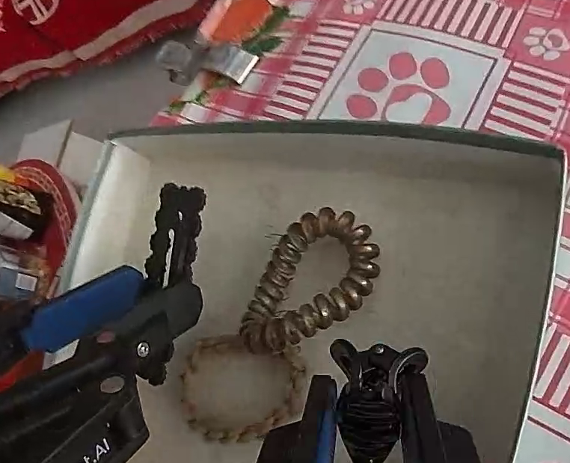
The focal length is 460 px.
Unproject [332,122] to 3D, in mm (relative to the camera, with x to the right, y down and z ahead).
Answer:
(16, -38, 155)

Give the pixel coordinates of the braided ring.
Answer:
(239, 393)

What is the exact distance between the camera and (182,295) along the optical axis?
0.169 meters

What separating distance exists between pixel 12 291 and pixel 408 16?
606 millimetres

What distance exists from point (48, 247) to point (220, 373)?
1.906 feet

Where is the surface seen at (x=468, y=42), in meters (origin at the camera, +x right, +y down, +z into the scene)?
(0.075, -0.084, 0.176)

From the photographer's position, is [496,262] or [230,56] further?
[230,56]

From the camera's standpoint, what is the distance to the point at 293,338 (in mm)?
154

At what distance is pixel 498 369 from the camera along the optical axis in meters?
0.131

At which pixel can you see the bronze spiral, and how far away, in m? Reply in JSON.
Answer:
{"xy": [314, 281], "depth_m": 0.172}

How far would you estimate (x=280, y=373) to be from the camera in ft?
0.553

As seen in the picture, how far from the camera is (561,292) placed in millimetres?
131

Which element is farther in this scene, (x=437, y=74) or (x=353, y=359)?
(x=437, y=74)

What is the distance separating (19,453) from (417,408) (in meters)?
0.098

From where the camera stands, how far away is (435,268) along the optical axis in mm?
151

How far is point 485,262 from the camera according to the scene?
143mm

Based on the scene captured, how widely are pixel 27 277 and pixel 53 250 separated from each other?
68mm

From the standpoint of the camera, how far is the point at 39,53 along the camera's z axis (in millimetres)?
1216

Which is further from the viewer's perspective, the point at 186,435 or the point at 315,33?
the point at 315,33
